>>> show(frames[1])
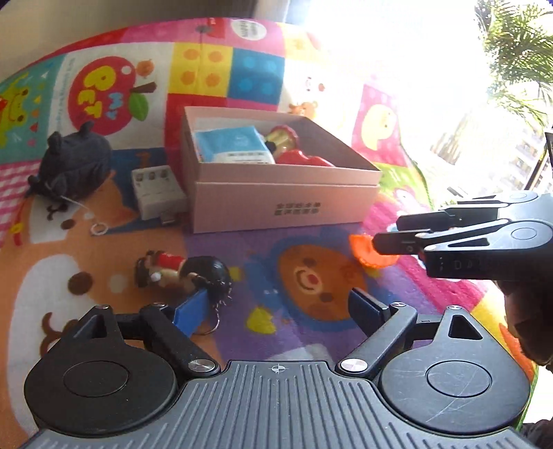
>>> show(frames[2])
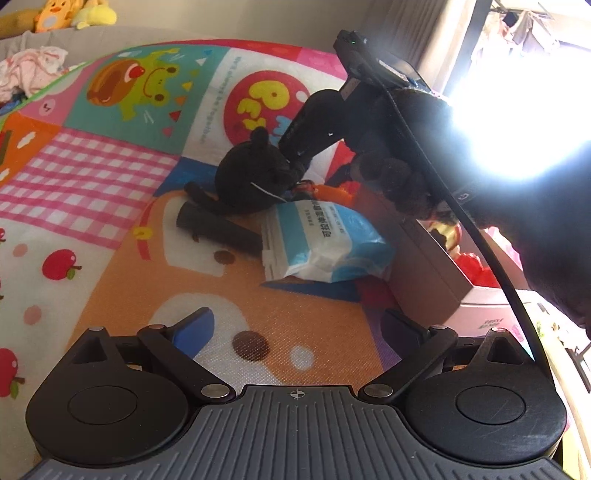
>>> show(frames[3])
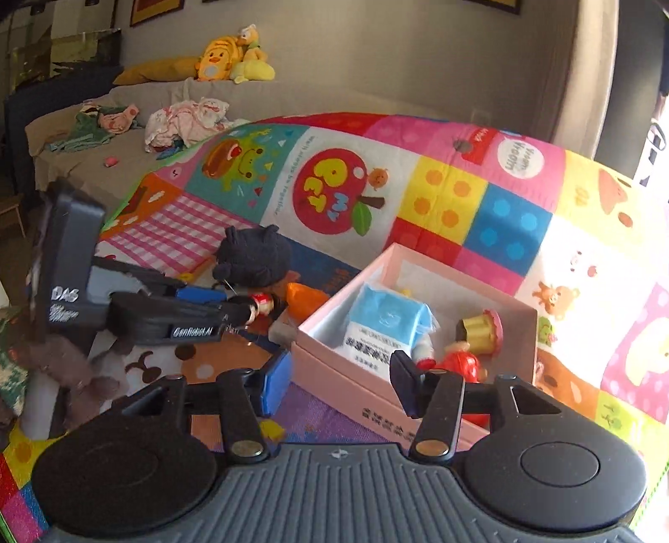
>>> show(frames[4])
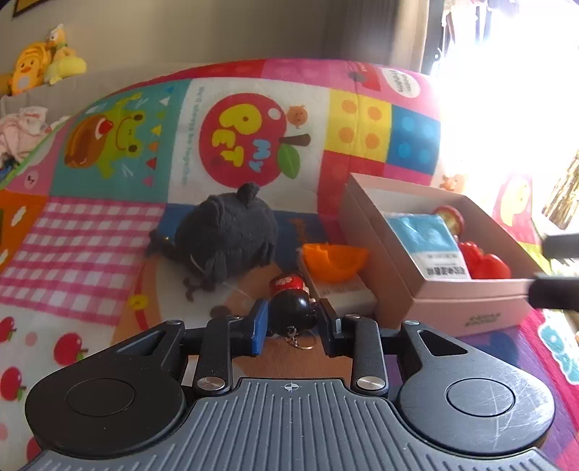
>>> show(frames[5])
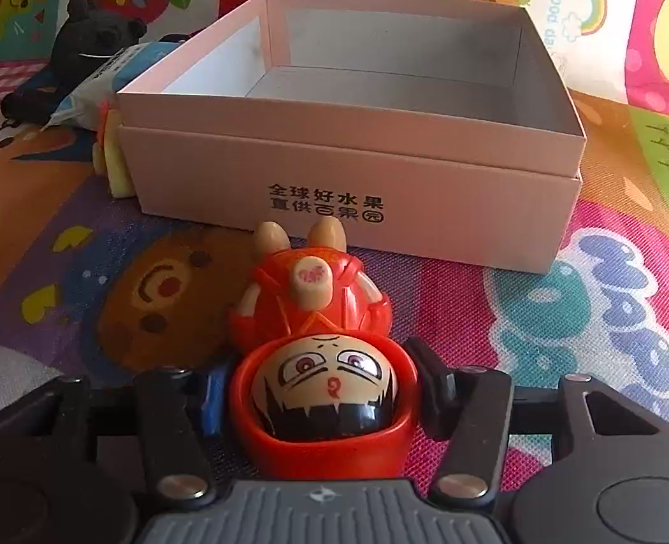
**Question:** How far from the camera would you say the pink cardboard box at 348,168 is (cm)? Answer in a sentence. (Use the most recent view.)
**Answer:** The picture puts the pink cardboard box at 348,168 at a depth of 18.0 centimeters.

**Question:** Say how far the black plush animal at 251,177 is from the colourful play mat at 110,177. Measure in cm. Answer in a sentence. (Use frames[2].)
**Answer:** The black plush animal at 251,177 and the colourful play mat at 110,177 sit about 15.9 centimeters from each other.

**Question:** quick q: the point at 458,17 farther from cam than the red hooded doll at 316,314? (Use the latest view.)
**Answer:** Yes.

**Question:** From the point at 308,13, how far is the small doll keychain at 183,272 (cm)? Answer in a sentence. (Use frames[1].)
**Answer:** The segment joining the point at 308,13 and the small doll keychain at 183,272 has a length of 90.5 centimeters.

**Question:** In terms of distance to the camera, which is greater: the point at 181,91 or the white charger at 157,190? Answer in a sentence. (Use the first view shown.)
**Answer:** Between the point at 181,91 and the white charger at 157,190, the greater distance from the camera belongs to the point at 181,91.

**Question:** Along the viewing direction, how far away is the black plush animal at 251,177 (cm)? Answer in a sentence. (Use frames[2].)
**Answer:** Looking through the camera, the black plush animal at 251,177 is about 24.0 centimeters away.

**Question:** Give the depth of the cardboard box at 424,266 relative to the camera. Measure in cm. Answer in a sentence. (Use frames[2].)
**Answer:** Measured from the camera, the cardboard box at 424,266 is 21.2 centimeters away.

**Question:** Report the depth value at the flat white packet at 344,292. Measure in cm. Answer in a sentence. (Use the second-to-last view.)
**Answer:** The camera's distance to the flat white packet at 344,292 comes out to 21.9 centimeters.

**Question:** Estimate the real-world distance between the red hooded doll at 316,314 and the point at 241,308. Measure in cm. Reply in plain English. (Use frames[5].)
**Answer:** Straight-line distance, the red hooded doll at 316,314 to the point at 241,308: 2.3 centimeters.

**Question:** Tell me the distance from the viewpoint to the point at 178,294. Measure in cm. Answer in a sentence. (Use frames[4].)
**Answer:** The range from the camera to the point at 178,294 is 21.0 centimeters.

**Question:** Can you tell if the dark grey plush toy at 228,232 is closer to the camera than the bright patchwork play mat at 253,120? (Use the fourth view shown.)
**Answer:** Yes.

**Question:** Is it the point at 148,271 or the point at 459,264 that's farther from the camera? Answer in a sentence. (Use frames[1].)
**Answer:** Comparing the point at 148,271 with the point at 459,264, the object at greater depth is the point at 148,271.

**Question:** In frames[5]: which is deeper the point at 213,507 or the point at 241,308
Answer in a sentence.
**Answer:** Between the point at 213,507 and the point at 241,308, the greater distance from the camera belongs to the point at 241,308.

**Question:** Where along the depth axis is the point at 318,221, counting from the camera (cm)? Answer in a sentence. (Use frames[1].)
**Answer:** In camera coordinates, the point at 318,221 has a depth of 27.0 centimeters.

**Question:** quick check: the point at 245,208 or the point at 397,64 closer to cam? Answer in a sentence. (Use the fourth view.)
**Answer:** Checking the point at 245,208 against the point at 397,64, the one with less depth is the point at 245,208.

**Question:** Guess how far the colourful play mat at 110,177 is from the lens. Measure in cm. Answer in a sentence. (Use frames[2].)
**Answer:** The colourful play mat at 110,177 has a depth from the camera of 24.1 centimeters.

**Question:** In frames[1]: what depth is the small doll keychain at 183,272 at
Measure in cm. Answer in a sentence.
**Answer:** The distance between the lens and the small doll keychain at 183,272 is 15.5 centimeters.

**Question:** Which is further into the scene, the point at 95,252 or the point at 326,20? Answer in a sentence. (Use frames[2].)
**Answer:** Looking at the point at 95,252 and the point at 326,20, the one further back is the point at 326,20.

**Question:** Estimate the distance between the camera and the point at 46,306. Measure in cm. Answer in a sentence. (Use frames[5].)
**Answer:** The point at 46,306 lies at roughly 18.8 centimeters from the camera.

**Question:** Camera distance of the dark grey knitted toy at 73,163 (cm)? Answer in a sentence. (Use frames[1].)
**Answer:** From the lens, the dark grey knitted toy at 73,163 is about 18.3 centimeters away.

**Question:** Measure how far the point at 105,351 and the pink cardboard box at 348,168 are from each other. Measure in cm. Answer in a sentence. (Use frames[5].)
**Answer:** The point at 105,351 and the pink cardboard box at 348,168 sit about 12.2 centimeters from each other.

